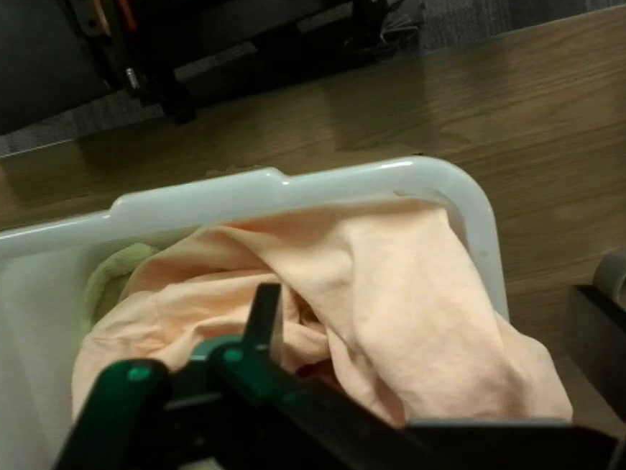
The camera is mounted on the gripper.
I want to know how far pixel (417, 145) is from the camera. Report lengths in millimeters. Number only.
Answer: 587
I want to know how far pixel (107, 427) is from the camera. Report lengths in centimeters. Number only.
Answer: 9.3
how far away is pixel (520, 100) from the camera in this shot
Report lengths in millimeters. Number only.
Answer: 573
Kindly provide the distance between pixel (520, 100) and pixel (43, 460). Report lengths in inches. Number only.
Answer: 21.3
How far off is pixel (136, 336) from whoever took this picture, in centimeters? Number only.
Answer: 27.6
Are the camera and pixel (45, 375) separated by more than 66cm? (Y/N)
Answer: N
